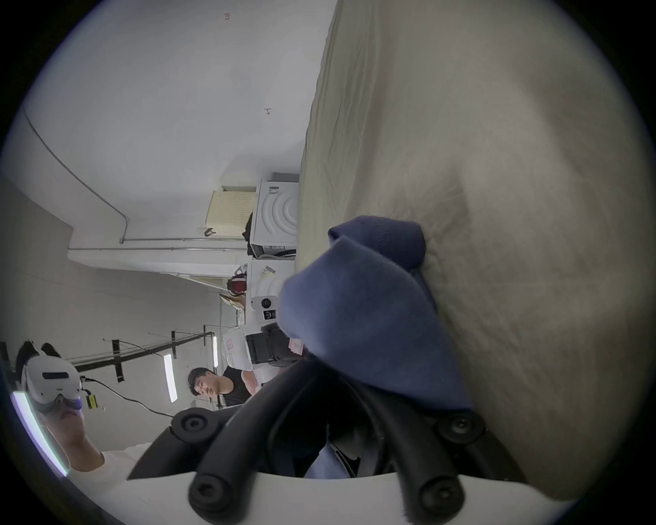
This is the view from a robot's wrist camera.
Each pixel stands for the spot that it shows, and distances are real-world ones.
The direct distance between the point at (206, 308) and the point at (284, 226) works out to 6.50 metres.
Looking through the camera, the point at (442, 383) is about 0.05 metres away.
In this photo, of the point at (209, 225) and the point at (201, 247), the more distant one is the point at (201, 247).
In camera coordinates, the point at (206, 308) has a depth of 6.04 metres.
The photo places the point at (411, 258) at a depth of 0.08 metres.
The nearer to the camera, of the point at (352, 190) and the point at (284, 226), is the point at (352, 190).
